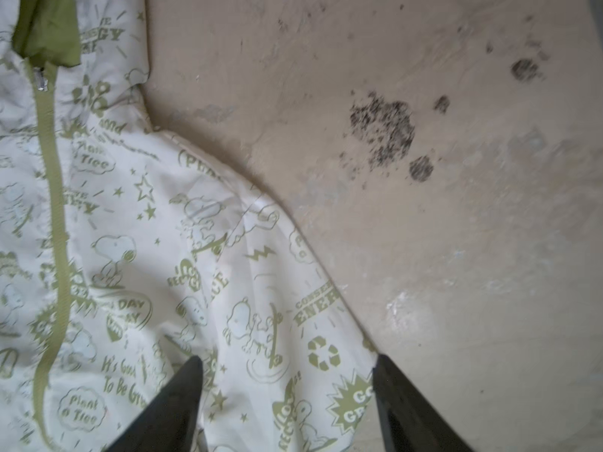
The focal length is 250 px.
Query: Camera-to-point (196, 286) range?
Result: 0.246 m
Query: Camera-to-point (275, 20) range?
Result: 0.212 m
Query: Camera-to-point (168, 312) range?
Result: 0.233 m
Query: Camera-to-point (30, 382) range?
Result: 0.271 m
Query: Camera-to-point (195, 252) range?
Result: 0.222 m
Query: Camera-to-point (127, 398) range?
Result: 0.257 m
Query: What's the 3D distance point (164, 305) to point (275, 20)?
Result: 0.258 m
Query: Find the distance between point (164, 305) and the camera.
Result: 0.236 m
